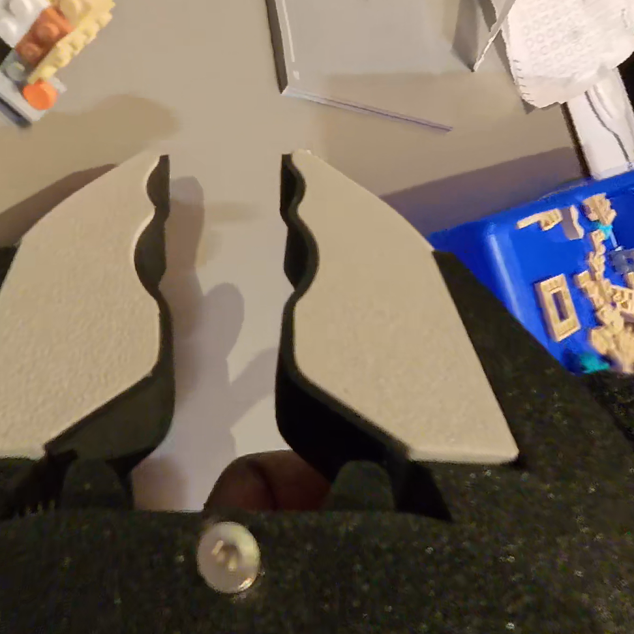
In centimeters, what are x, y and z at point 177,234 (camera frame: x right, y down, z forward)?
(-4.5, -2.7, 15.8)

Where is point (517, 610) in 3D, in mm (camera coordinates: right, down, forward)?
(16, 24, 58)

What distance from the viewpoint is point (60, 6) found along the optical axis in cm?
10.3

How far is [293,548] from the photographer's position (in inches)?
2.26

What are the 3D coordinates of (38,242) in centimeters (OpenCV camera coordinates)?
(-5.0, -1.3, 8.6)

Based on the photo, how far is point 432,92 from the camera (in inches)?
10.87

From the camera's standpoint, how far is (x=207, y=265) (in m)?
0.166

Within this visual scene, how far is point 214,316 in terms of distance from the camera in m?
0.167

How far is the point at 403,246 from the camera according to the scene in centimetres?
9.9

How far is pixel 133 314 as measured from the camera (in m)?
0.079

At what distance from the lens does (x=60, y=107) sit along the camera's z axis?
0.132 metres

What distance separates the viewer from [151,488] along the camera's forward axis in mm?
149
